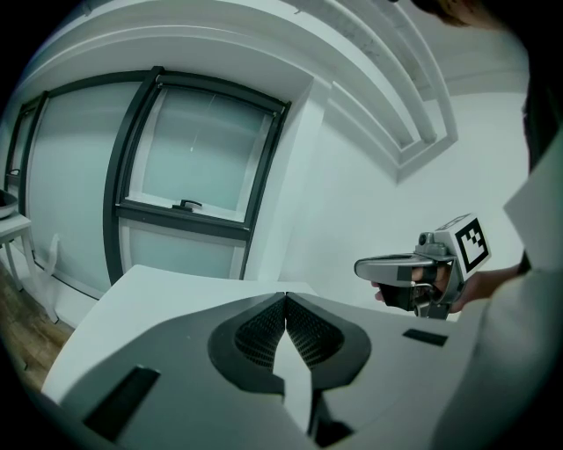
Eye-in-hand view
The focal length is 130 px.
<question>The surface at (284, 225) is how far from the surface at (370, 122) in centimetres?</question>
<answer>93.1</answer>
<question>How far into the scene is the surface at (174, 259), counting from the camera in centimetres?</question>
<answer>71.1</answer>
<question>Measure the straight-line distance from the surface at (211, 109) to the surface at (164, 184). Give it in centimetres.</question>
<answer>51.7</answer>
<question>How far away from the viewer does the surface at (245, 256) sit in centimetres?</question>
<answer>78.9</answer>
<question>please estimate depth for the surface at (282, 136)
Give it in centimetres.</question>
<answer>63.7</answer>
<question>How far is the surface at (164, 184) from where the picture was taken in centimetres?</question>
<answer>59.8</answer>
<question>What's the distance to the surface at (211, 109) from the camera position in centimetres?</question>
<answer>57.7</answer>
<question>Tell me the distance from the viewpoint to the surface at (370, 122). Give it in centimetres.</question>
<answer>67.4</answer>
